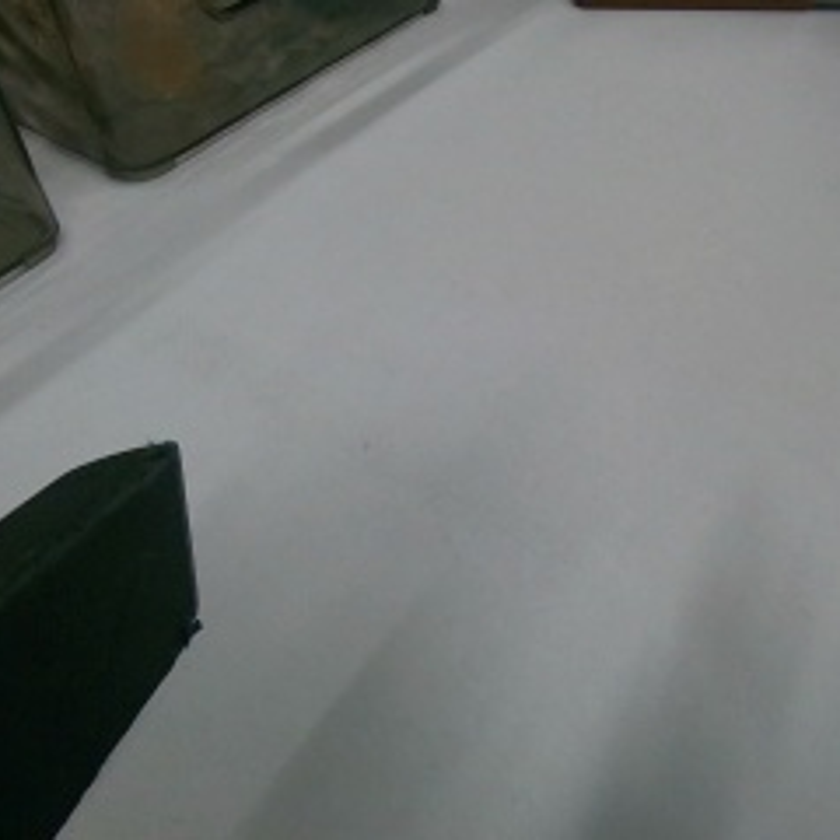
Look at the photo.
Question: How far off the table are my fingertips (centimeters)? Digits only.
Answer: 3.5

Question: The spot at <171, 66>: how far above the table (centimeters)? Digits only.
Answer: 2.6

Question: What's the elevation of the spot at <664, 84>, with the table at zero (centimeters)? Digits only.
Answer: 0.0

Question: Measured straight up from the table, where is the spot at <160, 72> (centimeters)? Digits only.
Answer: 2.6

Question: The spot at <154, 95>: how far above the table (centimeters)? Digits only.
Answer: 2.1

